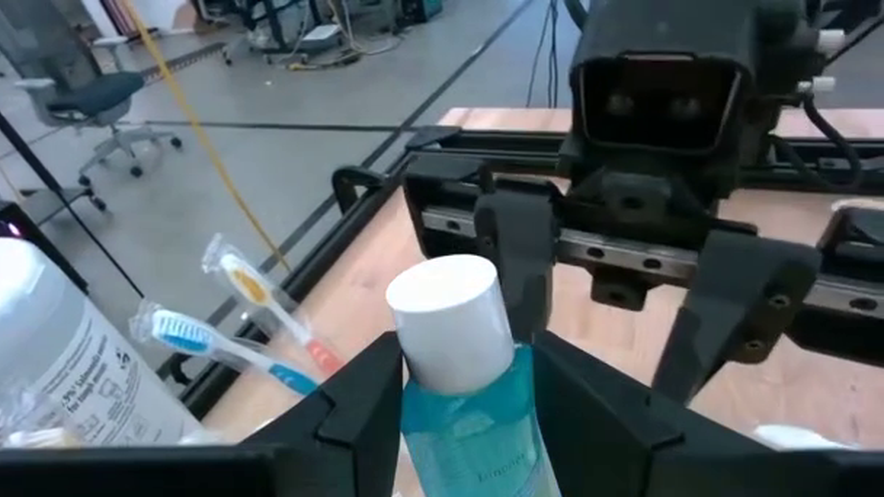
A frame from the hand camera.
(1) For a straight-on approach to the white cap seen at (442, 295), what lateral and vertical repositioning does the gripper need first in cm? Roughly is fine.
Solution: left: 1, up: 2
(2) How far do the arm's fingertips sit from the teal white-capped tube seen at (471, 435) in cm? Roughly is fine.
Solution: 2
